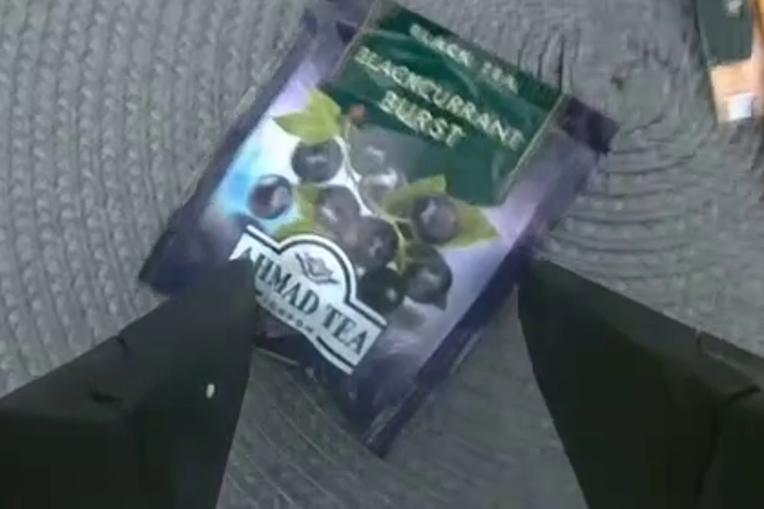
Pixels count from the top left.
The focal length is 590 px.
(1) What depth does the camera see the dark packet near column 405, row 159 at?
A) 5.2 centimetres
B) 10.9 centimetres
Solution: B
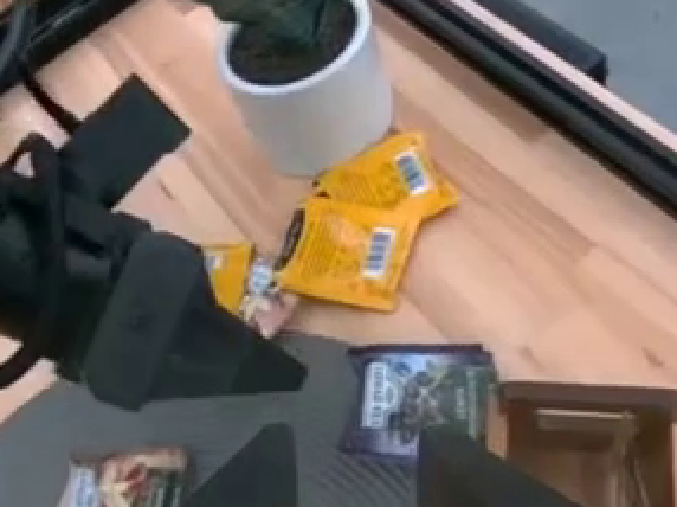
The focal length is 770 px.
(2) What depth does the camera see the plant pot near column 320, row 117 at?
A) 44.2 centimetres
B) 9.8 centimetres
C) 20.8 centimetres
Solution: A
